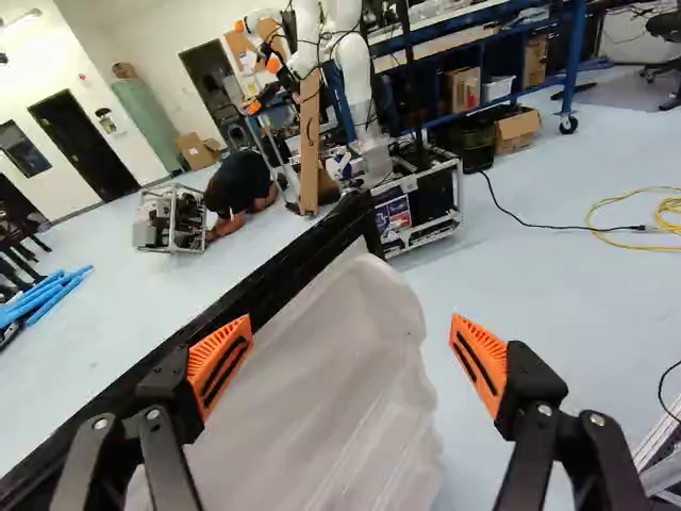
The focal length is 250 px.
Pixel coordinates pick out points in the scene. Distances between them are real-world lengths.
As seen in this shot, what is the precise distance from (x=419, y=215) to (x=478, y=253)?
36.3 centimetres

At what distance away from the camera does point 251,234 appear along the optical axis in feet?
7.353

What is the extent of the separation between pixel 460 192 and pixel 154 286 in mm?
2283

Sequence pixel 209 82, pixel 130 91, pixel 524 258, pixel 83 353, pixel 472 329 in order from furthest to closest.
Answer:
pixel 209 82 → pixel 130 91 → pixel 83 353 → pixel 524 258 → pixel 472 329

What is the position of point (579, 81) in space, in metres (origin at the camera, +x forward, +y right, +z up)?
(3.169, 2.963, 2.408)

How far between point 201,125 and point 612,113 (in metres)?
6.891

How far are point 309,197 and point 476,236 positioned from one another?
130.6 cm

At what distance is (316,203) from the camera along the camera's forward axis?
2.126 metres

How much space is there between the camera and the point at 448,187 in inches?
49.99

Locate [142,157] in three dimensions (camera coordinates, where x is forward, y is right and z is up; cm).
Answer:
(512.3, -430.1, 225.6)

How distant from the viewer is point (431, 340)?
101.4 cm

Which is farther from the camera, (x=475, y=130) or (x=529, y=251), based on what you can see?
(x=475, y=130)

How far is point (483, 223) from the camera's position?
1.496m

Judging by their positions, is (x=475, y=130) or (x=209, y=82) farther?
(x=209, y=82)

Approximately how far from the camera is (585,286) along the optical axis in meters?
1.009

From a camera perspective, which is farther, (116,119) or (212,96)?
(212,96)

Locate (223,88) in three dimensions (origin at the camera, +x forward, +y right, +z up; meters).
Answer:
(5.457, -2.777, 3.882)

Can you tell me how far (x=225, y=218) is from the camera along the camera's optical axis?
7.866 ft

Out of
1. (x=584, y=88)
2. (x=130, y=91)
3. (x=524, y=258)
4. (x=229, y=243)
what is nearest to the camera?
(x=524, y=258)

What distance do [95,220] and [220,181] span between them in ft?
14.412

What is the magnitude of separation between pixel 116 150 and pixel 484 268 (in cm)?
691.7

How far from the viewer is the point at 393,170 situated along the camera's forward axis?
4.437ft

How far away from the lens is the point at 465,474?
25.77 inches
